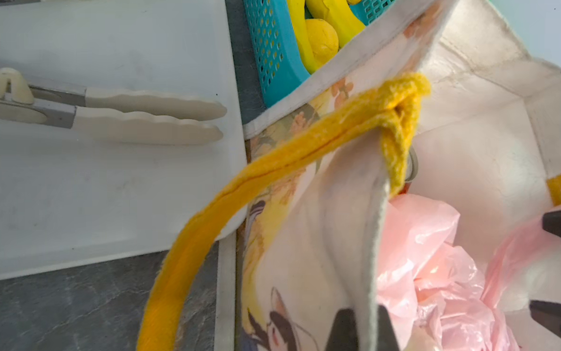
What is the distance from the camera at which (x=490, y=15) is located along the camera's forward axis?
13.4cm

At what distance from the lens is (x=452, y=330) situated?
177mm

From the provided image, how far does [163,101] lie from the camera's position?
0.832ft

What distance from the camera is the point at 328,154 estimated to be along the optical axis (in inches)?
3.88

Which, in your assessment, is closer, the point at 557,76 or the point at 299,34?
the point at 557,76

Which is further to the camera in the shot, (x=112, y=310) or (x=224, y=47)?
(x=224, y=47)

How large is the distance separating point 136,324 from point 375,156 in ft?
0.720

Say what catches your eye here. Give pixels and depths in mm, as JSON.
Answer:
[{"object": "white tray", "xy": [66, 187], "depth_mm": 243}]

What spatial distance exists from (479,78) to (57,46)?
295 millimetres

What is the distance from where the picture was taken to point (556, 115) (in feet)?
0.592

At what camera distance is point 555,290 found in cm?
19.6

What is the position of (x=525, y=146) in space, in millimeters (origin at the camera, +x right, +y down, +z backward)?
(181, -19, -201)

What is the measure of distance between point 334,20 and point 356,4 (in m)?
0.103

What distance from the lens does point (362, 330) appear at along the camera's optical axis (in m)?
0.075

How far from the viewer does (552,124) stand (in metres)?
0.184

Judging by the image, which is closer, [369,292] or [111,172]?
[369,292]

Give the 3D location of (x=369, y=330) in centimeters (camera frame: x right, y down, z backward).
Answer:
(2.1, 3.3, -7.3)

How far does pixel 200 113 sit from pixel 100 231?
9.9 cm
